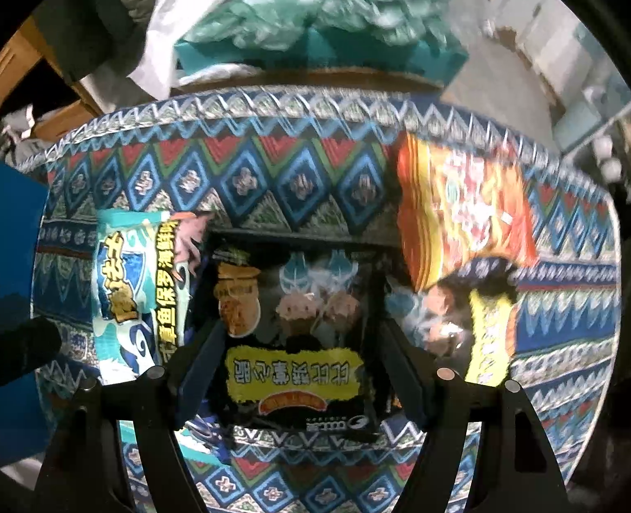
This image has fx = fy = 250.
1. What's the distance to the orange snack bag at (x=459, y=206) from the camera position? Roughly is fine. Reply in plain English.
Relative to the camera, the orange snack bag at (x=459, y=206) sits at a depth of 103 millimetres.
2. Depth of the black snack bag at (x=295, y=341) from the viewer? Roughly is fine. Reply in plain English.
Measured from the camera, the black snack bag at (x=295, y=341) is 114 millimetres away.
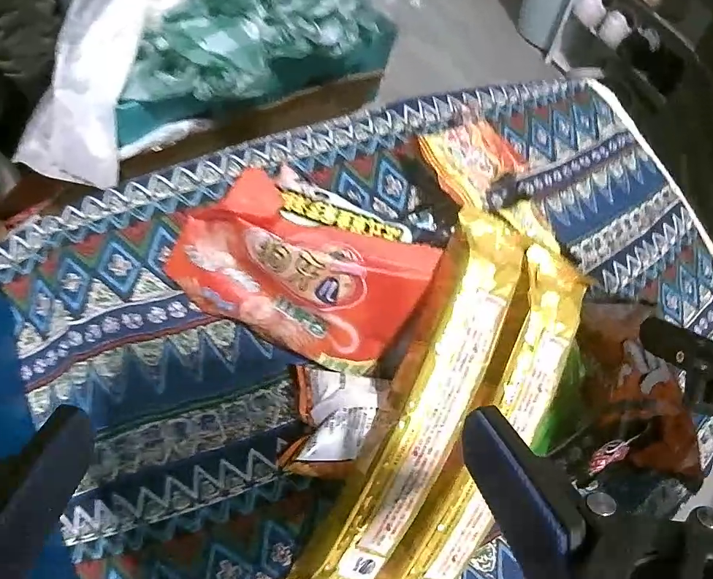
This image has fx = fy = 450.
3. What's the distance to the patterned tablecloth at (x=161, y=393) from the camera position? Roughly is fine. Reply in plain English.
Relative to the camera, the patterned tablecloth at (x=161, y=393) sits at a depth of 244 millimetres.
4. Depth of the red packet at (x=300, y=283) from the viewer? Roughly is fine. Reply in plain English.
Measured from the camera, the red packet at (x=300, y=283) is 239 millimetres away.
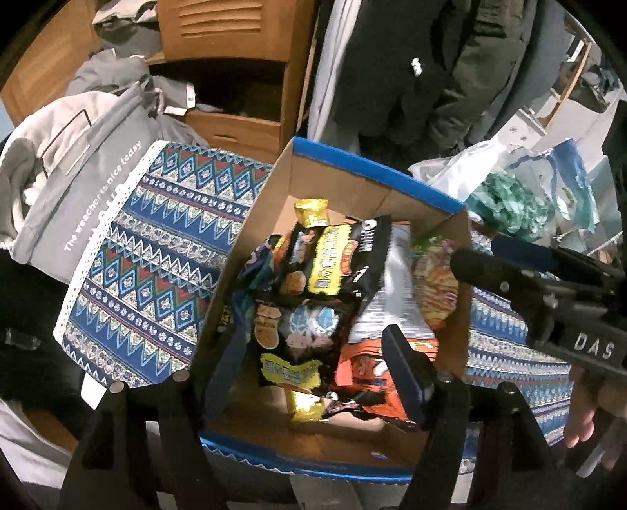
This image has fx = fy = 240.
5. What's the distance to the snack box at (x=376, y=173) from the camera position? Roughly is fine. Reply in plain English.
Relative to the camera, the snack box at (x=376, y=173) sits at a depth of 253 millimetres.
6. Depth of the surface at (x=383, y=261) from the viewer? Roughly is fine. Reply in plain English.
Measured from the camera, the surface at (x=383, y=261) is 190 millimetres away.
